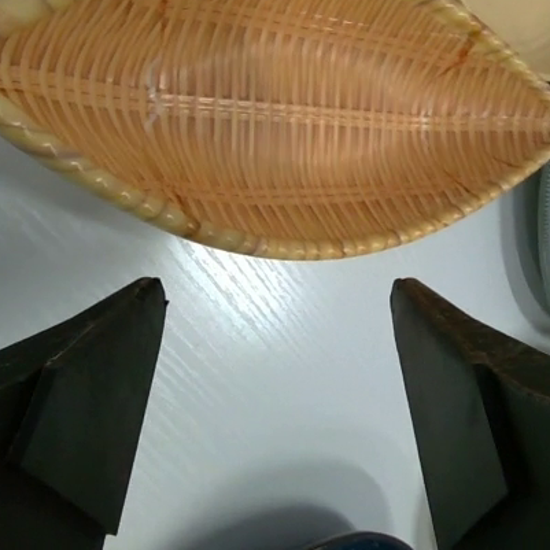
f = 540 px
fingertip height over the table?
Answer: 55 mm.
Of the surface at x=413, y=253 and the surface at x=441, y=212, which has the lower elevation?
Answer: The surface at x=413, y=253.
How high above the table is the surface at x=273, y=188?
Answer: 15 mm.
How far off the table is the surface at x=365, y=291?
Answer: 0 mm.
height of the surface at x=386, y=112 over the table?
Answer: 16 mm.
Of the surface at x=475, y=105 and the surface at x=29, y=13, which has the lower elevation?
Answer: The surface at x=475, y=105.
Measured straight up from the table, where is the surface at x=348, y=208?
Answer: 21 mm.
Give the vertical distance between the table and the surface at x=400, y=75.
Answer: 19 mm.
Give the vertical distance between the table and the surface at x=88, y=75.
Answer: 24 mm.
